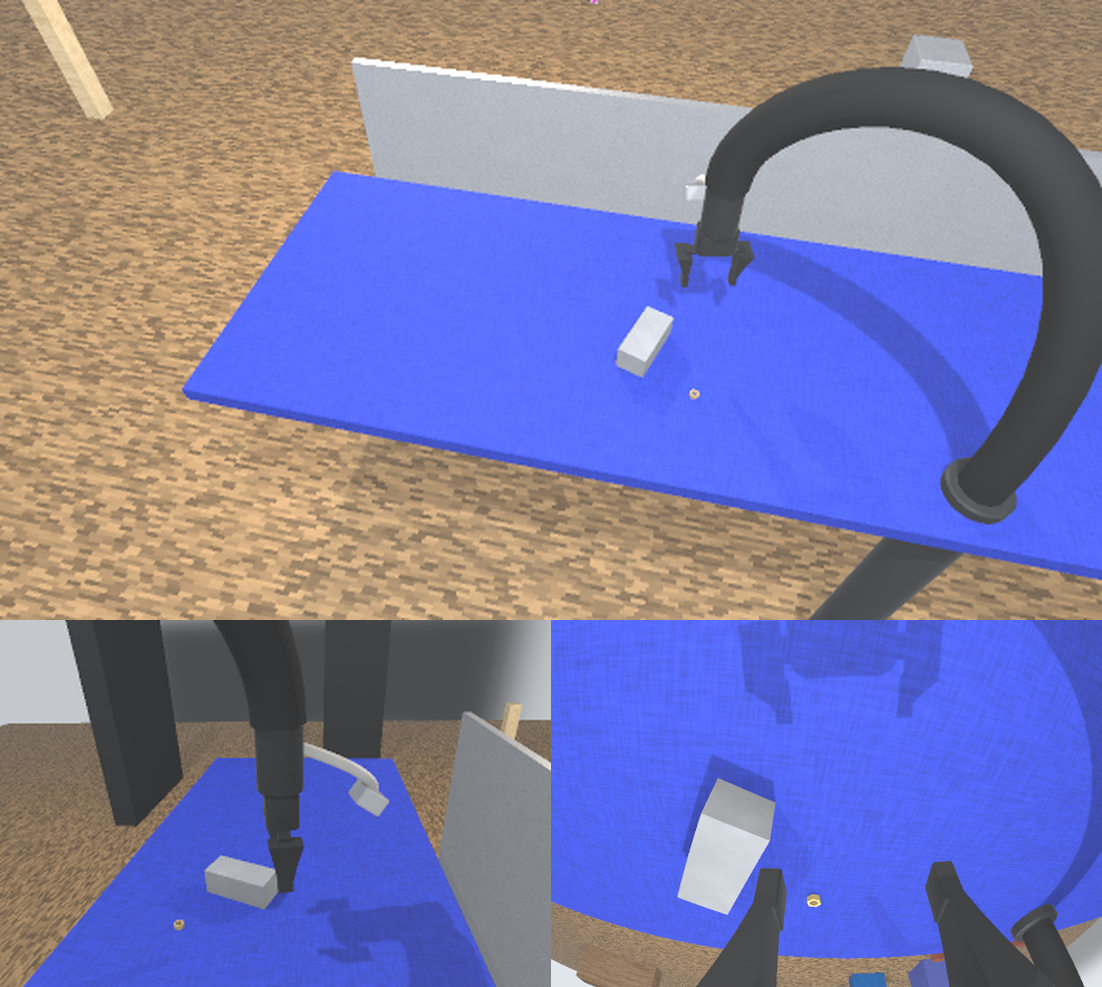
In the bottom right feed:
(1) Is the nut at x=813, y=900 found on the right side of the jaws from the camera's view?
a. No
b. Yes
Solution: a. No
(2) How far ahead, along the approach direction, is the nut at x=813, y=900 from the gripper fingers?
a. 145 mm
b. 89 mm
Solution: b. 89 mm
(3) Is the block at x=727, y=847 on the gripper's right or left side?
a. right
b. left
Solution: b. left
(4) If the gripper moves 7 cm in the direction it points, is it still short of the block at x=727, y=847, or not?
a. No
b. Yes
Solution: a. No
